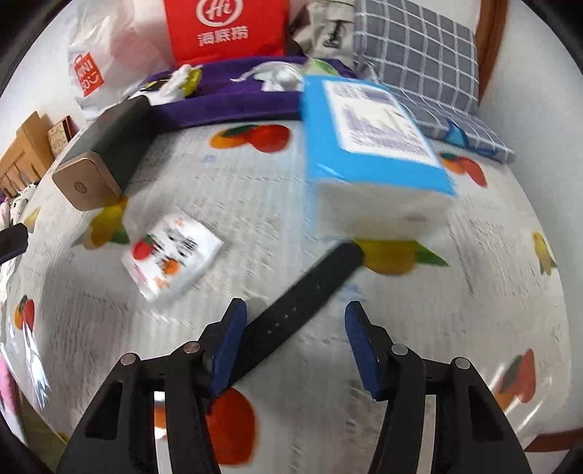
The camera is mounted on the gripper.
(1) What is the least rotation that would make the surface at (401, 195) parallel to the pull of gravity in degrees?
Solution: 1°.
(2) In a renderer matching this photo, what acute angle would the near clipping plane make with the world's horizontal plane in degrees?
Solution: 32°.
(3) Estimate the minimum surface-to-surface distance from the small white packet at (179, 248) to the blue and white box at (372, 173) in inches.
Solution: 2.3 inches.
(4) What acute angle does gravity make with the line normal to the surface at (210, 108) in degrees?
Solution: 82°.
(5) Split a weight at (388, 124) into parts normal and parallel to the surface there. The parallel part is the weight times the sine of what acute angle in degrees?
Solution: 2°.
